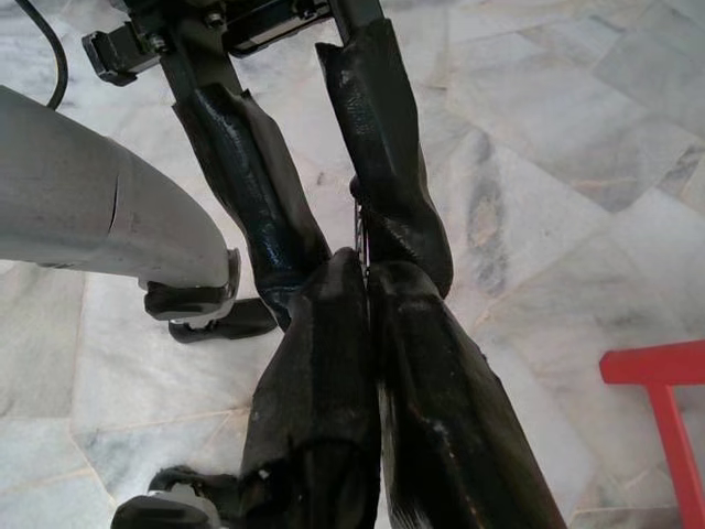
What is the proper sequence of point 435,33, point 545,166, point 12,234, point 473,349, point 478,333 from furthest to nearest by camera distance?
point 435,33, point 545,166, point 478,333, point 12,234, point 473,349

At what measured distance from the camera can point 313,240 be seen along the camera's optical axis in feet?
0.35

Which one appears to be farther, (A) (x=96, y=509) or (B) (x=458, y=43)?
(B) (x=458, y=43)

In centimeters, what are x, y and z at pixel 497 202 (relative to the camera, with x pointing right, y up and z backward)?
(28.6, 10.9, -87.0)

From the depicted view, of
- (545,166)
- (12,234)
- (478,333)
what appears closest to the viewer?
(12,234)

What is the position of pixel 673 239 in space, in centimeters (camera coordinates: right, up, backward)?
(62.8, 3.5, -85.9)

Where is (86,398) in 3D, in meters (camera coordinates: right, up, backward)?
(-0.427, -0.226, -0.708)

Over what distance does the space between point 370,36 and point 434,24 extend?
1.11 m

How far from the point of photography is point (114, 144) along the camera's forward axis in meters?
0.29

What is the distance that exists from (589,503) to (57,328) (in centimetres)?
91.2

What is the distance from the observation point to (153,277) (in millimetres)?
365

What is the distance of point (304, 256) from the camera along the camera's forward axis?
0.10 meters

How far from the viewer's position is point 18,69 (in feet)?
3.00

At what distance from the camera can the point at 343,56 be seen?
9.8 centimetres

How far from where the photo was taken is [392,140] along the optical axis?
3.86 inches

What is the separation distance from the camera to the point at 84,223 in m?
0.26

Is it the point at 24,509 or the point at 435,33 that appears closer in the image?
the point at 24,509

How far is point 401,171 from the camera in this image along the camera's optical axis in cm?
9.9

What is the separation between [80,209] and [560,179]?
87.3 centimetres

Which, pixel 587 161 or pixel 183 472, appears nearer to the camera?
pixel 183 472

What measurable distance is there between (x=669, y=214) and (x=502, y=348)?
45.8cm

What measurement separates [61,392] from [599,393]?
89.2cm

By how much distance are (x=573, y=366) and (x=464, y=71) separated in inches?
26.40
